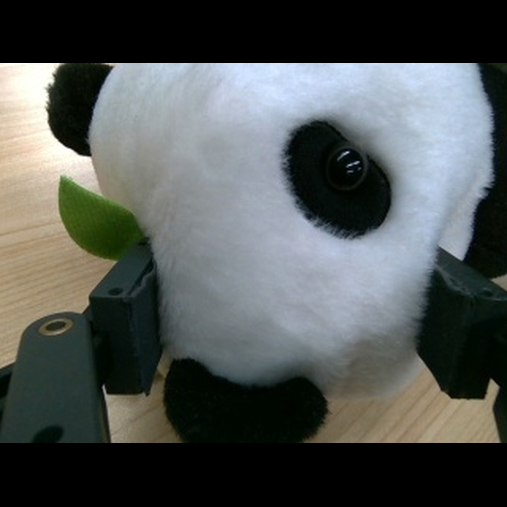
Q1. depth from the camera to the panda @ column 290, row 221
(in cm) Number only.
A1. 7.9

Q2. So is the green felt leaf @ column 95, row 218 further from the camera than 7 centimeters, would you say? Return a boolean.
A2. true

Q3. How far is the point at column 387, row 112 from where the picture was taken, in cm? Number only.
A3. 8.2

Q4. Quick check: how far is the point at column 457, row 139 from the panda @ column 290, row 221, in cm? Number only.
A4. 4.9

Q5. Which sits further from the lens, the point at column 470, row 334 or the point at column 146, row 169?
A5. point at column 146, row 169

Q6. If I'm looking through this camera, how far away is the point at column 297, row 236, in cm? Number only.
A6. 7.8

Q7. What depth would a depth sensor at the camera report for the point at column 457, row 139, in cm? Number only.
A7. 8.8

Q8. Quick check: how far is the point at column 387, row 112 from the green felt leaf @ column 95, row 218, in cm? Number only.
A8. 7.7

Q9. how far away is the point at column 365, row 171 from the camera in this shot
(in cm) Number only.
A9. 8.3

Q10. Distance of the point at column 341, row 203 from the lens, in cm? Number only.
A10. 8.3

